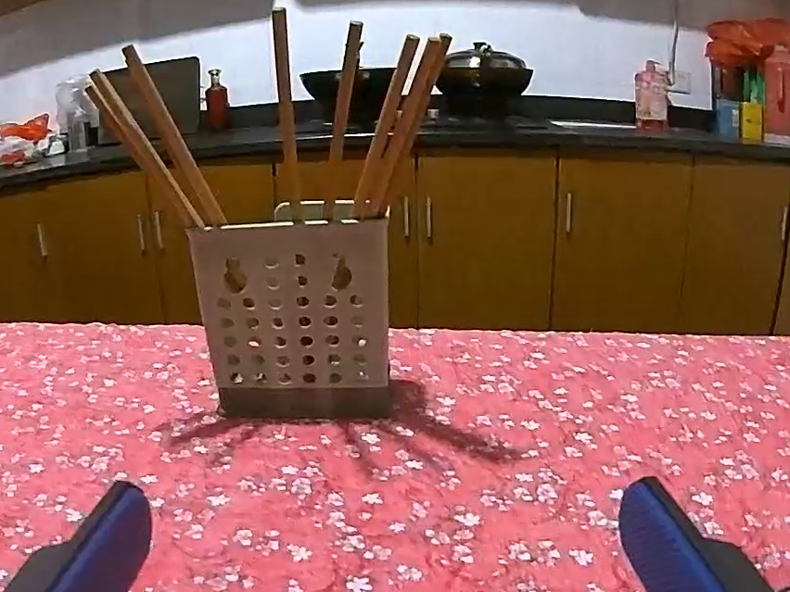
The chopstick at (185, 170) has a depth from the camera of 0.32m.
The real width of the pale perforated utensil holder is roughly 0.13m.
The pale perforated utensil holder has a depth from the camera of 0.37m.
